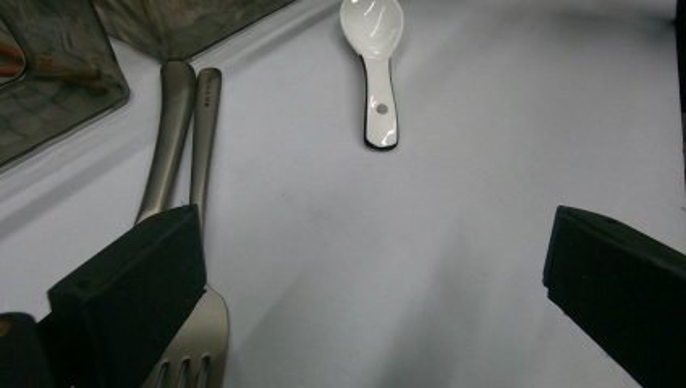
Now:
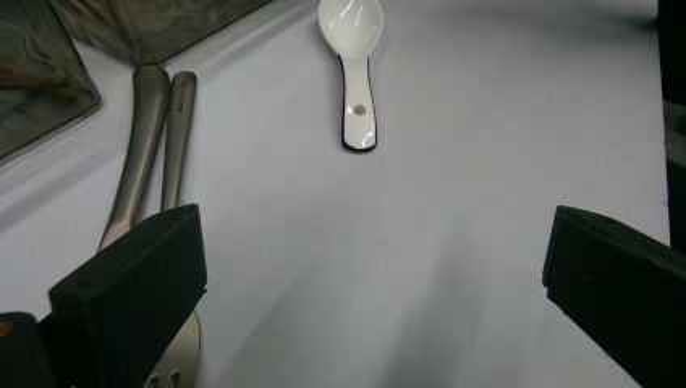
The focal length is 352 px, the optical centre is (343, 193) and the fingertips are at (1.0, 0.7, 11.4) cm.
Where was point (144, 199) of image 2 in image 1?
[173, 189]
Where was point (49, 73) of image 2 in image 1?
[82, 66]
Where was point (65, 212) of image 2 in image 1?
[98, 199]
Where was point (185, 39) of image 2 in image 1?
[210, 36]
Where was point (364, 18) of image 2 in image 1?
[385, 20]
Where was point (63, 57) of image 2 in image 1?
[96, 50]
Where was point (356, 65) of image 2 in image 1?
[378, 65]
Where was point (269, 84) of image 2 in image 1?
[292, 82]
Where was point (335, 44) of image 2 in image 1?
[357, 45]
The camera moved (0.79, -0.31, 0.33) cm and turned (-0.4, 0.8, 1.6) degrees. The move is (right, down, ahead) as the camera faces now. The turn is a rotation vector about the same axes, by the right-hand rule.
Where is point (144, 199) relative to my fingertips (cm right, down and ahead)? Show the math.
In image 1: (173, 189)
Lens distortion: small
Corrected for the turn = (173, 189) rotated by (0.4, -0.8, -1.6) degrees = (167, 191)
Disparity in x = 167 - 144 = 23 px
Pixels from centre = 167 - 343 = -176 px
Depth = (focal length · move right - pixels from centre · move ahead) / disparity = (352 · 0.79 - (-176) · 0.33) / 23 = (278.08 - (-58.08)) / 23 = 336.16 / 23 = 14.6 cm
Right of the camera = (x - centre x) · depth / focal length = (144 - 343) · 14.6 / 352 = -8.3 cm
Down from the camera = (y - centre y) · depth / focal length = (199 - 193) · 14.6 / 352 = 0.2 cm
From the fingertips = (right, down, depth) - fingertips = (-8.3, 0.2, 14.6) - (1.0, 0.7, 11.4) = (-9.3, -0.5, 3.2) cm
Would the fingertips close on that exact spot? no
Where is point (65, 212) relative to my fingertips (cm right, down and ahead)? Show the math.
In image 1: (98, 199)
Lens distortion: small
Corrected for the turn = (98, 199) rotated by (0.4, -0.8, -1.6) degrees = (91, 204)
Disparity in x = 91 - 65 = 26 px
Pixels from centre = 91 - 343 = -252 px
Depth = (focal length · move right - pixels from centre · move ahead) / disparity = (352 · 0.79 - (-252) · 0.33) / 26 = (278.08 - (-83.16)) / 26 = 361.24 / 26 = 13.9 cm
Right of the camera = (x - centre x) · depth / focal length = (65 - 343) · 13.9 / 352 = -11.0 cm
Down from the camera = (y - centre y) · depth / focal length = (212 - 193) · 13.9 / 352 = 0.8 cm
From the fingertips = (right, down, depth) - fingertips = (-11.0, 0.8, 13.9) - (1.0, 0.7, 11.4) = (-12.0, 0.1, 2.5) cm
Would the fingertips close on that exact spot? no
